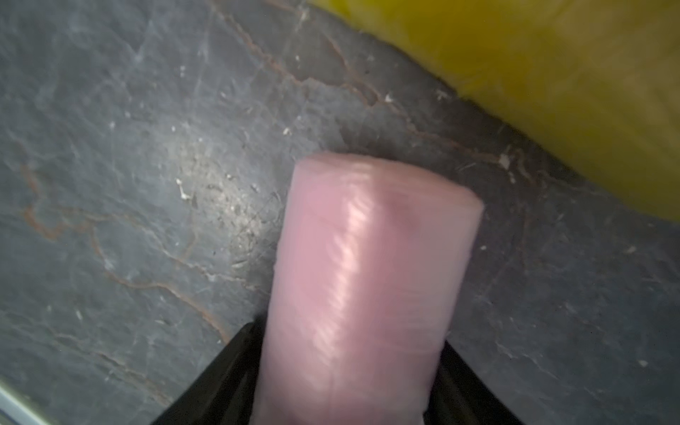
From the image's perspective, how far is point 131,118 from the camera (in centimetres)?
8.4

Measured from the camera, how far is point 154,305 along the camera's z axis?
98 mm

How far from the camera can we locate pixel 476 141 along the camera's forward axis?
0.087 m

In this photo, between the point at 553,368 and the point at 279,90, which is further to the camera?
the point at 553,368

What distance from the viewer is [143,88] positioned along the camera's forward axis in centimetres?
8.2

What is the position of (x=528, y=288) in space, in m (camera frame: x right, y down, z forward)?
(0.081, 0.032, 0.099)

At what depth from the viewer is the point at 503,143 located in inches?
3.45

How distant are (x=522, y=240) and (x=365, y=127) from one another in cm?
7.6

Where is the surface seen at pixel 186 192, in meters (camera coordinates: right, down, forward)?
(-0.056, -0.005, 0.089)

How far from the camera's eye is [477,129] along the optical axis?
8.6 centimetres

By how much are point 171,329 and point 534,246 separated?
0.153 meters

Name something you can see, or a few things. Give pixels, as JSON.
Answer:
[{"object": "yellow roll", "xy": [551, 92]}]

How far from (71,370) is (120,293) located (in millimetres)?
43

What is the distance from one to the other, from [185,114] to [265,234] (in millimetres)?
49

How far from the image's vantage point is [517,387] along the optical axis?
0.109 metres

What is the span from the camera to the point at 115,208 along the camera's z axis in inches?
3.55

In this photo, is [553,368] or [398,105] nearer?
[398,105]
